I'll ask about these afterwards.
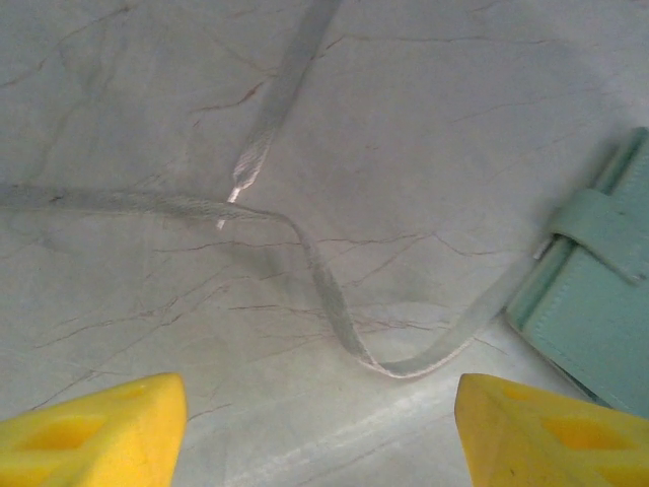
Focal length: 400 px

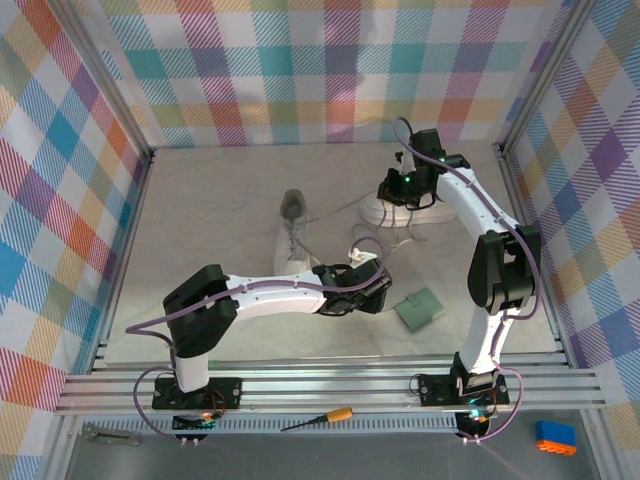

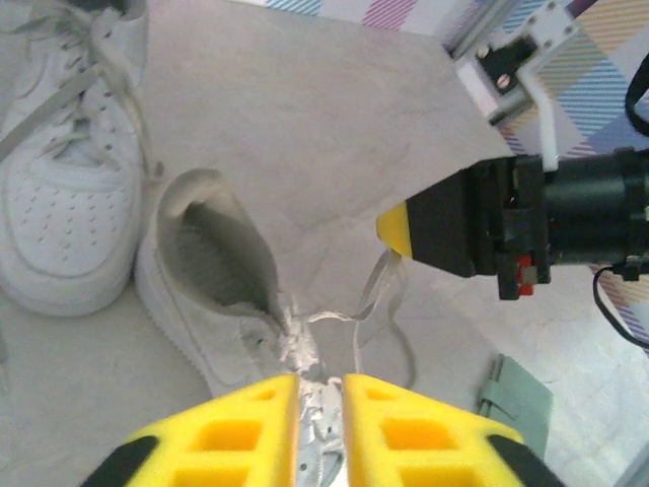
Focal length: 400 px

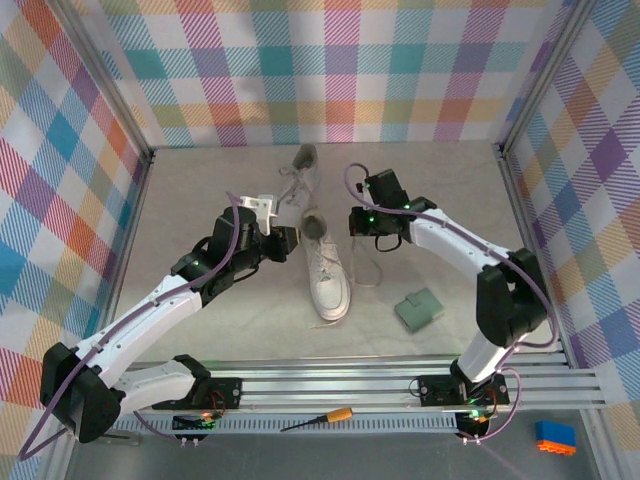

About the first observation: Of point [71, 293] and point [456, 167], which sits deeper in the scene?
point [456, 167]
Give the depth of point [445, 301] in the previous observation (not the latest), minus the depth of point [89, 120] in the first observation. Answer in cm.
29.8 centimetres
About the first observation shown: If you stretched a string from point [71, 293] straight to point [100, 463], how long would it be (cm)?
about 9.3 centimetres
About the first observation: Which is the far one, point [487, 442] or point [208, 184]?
point [208, 184]
